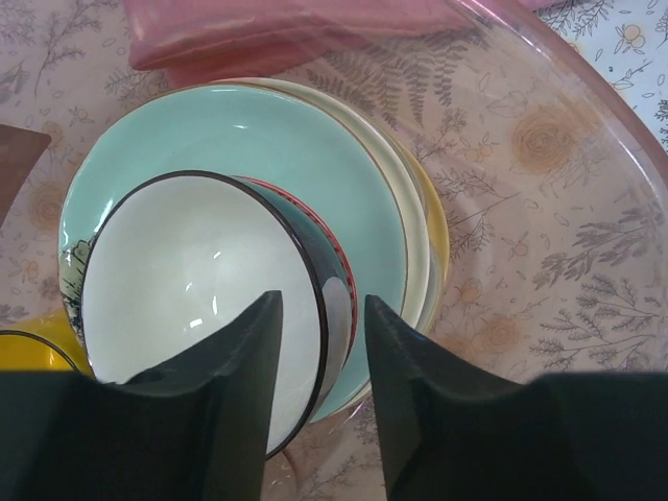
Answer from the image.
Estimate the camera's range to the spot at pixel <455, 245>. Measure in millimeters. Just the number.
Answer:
295
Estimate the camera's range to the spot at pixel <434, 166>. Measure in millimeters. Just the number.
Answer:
290
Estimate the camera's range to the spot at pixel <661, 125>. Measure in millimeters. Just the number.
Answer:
277
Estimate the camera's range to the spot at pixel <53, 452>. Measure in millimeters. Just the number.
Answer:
32
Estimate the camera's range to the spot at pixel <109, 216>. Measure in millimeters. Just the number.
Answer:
164
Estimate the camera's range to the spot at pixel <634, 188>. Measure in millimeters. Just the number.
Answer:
282
